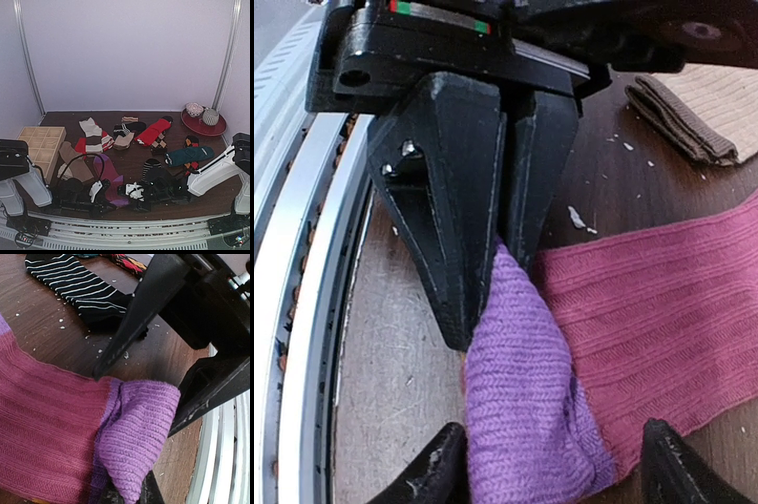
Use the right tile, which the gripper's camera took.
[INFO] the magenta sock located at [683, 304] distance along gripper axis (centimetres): 5.0
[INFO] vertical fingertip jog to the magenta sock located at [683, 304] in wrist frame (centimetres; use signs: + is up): 1.5
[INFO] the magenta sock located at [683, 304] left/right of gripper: right
